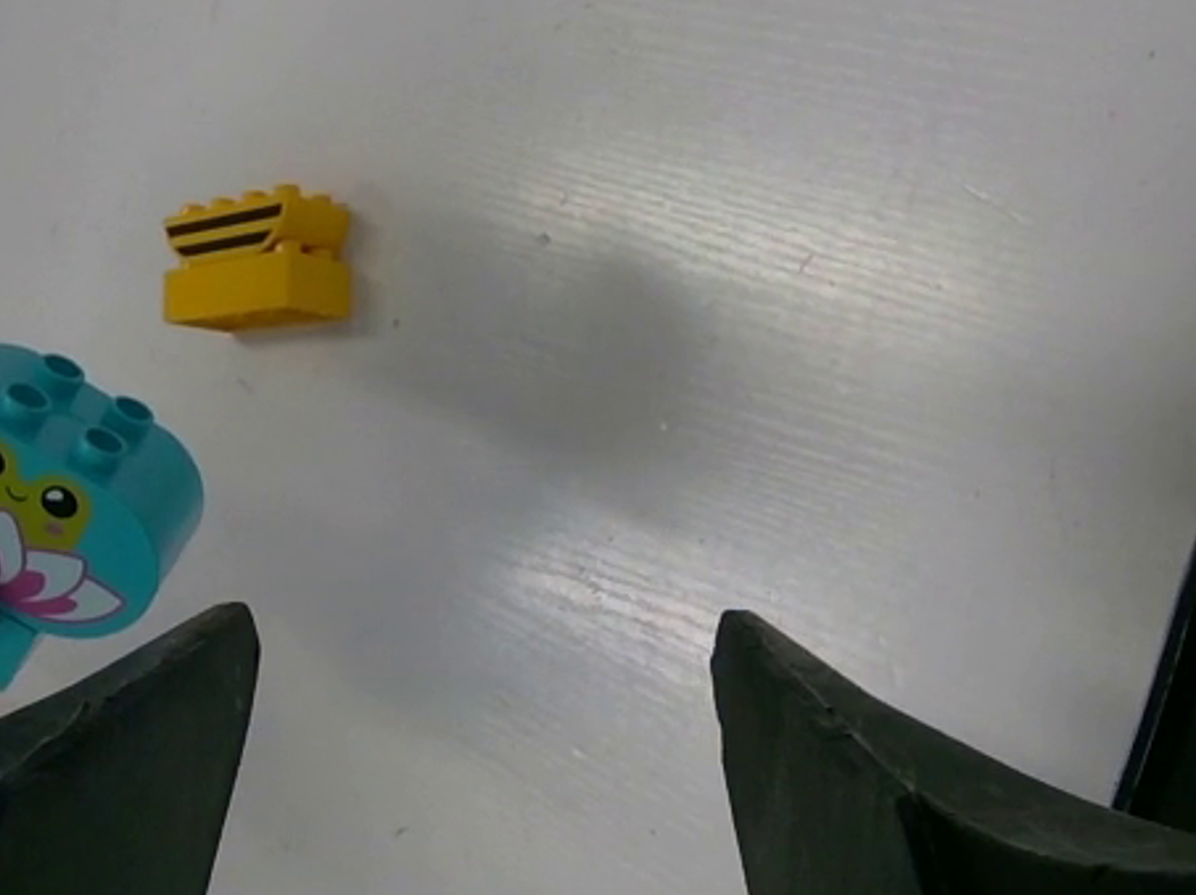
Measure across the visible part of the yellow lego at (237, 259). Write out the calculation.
Physical span: about 5.8 cm
Endpoints: (181, 262), (339, 255)
Span in pixels = sqrt((339 - 181)^2 + (262 - 255)^2) = 158 px
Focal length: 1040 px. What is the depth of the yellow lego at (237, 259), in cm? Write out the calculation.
Depth = focal length * physical span / span in pixels = 1040 * 5.8 / 158 = 38.2 cm
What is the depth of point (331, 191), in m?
0.374
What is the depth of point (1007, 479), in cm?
25.9
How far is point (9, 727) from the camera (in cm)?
9.8
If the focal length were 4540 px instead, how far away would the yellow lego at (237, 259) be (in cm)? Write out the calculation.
Depth = focal length * physical span / span in pixels = 4540 * 5.8 / 158 = 166.7 cm
